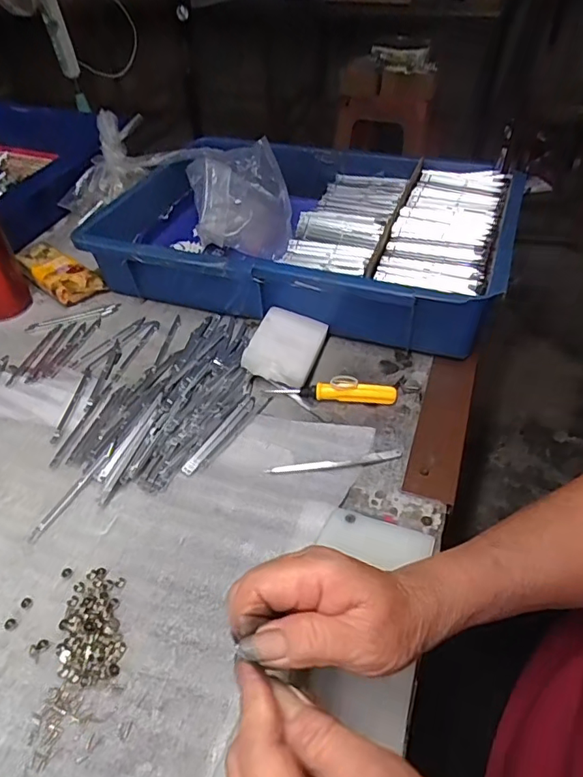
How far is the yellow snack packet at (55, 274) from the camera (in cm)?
59.5
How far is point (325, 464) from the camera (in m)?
0.41
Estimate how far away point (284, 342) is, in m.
0.47
